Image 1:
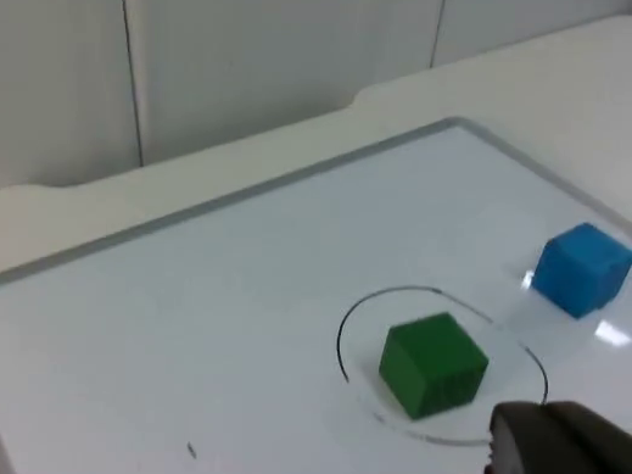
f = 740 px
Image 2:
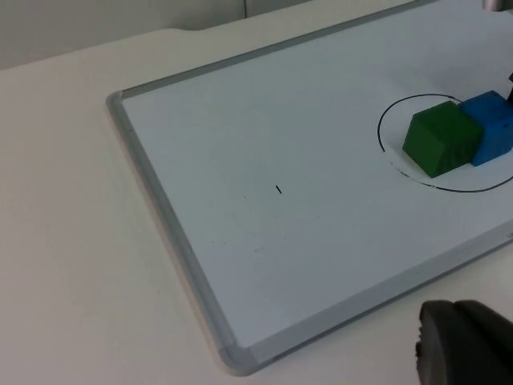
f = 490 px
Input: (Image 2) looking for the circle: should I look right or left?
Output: right
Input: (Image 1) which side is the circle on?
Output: right
